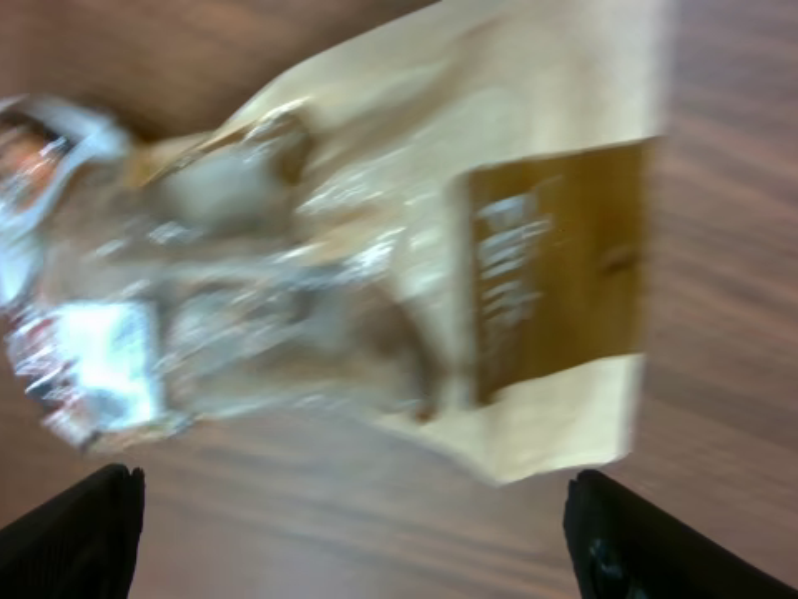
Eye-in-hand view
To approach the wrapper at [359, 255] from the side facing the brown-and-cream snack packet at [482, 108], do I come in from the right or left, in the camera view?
right
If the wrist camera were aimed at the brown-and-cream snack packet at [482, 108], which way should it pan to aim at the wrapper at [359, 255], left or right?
left
